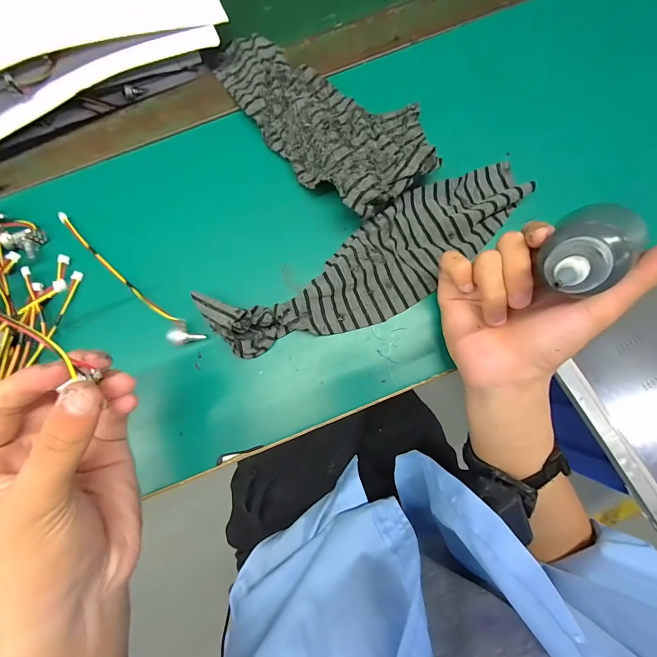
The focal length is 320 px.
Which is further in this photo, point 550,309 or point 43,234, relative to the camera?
point 43,234

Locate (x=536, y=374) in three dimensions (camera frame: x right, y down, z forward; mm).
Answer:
(145, 32, 225)

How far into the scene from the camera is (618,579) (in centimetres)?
25.2

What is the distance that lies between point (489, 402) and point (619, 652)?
153 mm

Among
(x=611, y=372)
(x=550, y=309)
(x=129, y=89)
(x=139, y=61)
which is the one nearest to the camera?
(x=550, y=309)

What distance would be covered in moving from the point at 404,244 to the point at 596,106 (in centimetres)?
59.9

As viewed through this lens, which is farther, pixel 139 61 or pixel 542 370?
pixel 139 61

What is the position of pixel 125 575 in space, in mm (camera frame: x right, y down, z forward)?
(-114, 139, 182)

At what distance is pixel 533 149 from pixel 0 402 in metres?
0.948

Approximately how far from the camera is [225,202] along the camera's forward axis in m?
0.314

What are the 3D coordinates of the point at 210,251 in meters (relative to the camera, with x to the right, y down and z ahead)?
(-0.116, -0.076, 0.317)

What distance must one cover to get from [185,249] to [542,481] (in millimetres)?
379

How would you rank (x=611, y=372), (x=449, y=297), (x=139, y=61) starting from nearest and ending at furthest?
(x=449, y=297) < (x=139, y=61) < (x=611, y=372)

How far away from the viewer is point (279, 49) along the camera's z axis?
31.3 cm

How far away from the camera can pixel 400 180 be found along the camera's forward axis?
0.868 ft

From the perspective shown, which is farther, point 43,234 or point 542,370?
point 43,234

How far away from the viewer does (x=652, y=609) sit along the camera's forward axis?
22.9 cm

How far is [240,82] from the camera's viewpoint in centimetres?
31.0

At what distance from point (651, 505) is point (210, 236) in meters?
0.864

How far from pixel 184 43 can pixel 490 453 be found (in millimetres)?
455

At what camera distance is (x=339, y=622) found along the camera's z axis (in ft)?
0.801

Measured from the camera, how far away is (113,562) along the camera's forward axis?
0.576ft

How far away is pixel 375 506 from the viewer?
324mm
